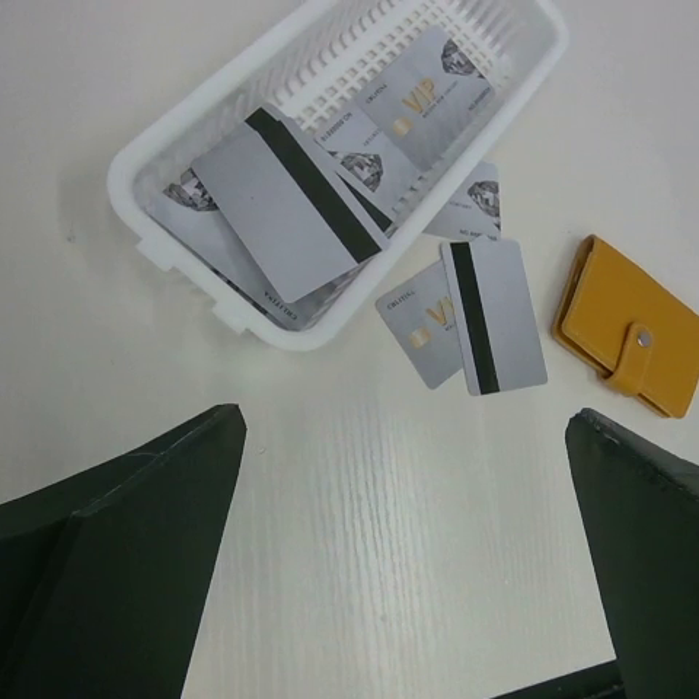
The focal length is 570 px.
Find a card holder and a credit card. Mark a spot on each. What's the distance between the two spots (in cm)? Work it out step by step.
Card holder: pixel (621, 324), depth ≈ 33.4 cm
Credit card: pixel (427, 95), depth ≈ 32.1 cm
Gap in the image plane ≈ 17.3 cm
Depth gap = 33.4 - 32.1 = 1.3 cm
Total distance = sqrt(gap in the image plane^2 + depth gap^2) = sqrt(17.3^2 + 1.3^2) = 17.3 cm
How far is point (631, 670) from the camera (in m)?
0.107
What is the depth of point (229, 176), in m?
0.255
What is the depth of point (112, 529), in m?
0.086
